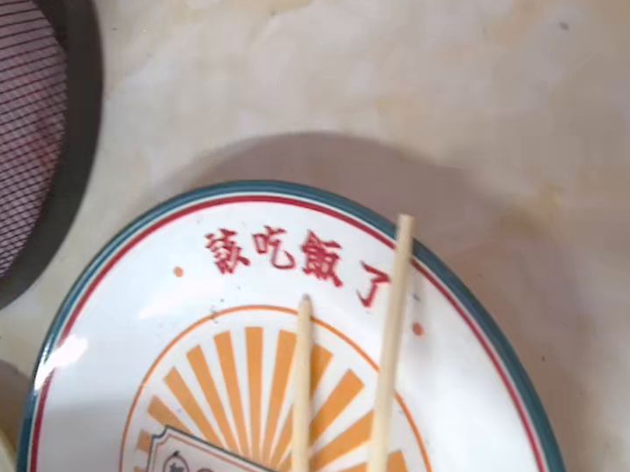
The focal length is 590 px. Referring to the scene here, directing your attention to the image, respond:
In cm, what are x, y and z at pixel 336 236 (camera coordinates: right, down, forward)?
(0.6, 0.1, 17.7)

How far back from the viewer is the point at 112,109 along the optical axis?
0.828ft

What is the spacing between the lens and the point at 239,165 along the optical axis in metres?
0.218

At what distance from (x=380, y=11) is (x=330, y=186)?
0.055m

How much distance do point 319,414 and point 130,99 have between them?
0.144 m

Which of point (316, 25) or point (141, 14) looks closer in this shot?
point (316, 25)

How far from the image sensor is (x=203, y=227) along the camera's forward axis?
7.83 inches

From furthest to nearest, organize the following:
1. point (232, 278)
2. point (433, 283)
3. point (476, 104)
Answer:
point (232, 278), point (476, 104), point (433, 283)

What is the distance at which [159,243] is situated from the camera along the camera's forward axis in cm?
20.6

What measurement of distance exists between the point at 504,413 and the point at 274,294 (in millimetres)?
82

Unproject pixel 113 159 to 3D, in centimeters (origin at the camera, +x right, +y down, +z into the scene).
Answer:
(-8.5, -2.9, 24.9)

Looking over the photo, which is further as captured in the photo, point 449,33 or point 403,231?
point 449,33

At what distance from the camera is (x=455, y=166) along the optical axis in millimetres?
182

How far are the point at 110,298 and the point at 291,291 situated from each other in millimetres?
72

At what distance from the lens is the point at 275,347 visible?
19.6cm

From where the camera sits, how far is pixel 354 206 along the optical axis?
6.65 inches

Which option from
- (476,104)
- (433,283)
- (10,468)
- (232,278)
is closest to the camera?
(433,283)

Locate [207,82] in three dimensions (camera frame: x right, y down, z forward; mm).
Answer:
(-41, -54, 230)

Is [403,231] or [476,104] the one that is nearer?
[403,231]

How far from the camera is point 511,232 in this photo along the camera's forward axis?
0.564 ft

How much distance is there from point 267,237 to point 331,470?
0.072 metres

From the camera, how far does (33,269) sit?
257 millimetres

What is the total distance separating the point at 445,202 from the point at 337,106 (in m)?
0.049
